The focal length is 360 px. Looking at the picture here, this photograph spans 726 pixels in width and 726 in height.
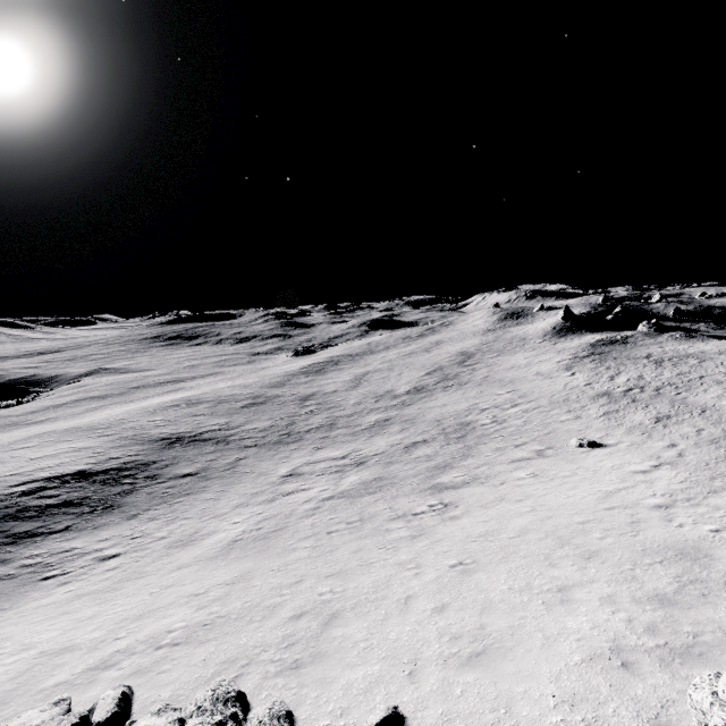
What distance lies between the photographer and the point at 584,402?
107ft

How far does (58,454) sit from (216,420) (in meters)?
14.6

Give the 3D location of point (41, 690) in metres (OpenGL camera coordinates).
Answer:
(-8.39, -8.54, -9.47)

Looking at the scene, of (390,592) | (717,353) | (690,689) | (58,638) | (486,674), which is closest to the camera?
(690,689)

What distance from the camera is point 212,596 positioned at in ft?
42.0

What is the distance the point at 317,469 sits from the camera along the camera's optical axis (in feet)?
90.7

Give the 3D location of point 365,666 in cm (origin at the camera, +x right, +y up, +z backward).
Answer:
(6, -690, -826)

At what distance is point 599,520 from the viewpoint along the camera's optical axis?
13734 millimetres

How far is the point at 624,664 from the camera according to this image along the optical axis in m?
7.02

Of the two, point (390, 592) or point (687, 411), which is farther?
point (687, 411)

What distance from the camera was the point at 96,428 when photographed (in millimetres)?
41281

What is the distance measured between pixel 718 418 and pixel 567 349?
34186mm

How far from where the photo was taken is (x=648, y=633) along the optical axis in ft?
25.4

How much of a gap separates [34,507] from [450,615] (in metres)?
26.7

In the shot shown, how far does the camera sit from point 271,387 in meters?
62.5

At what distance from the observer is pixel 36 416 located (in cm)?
6425

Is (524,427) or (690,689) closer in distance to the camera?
(690,689)

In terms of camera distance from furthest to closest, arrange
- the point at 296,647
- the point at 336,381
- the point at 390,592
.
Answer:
the point at 336,381 > the point at 390,592 > the point at 296,647

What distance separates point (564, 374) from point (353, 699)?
42.9 metres

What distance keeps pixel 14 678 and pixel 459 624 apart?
12476 mm

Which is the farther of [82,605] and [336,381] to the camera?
[336,381]

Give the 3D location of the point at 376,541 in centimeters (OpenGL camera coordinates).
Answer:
(54, -734, -1492)

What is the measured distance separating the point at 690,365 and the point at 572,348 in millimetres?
19517
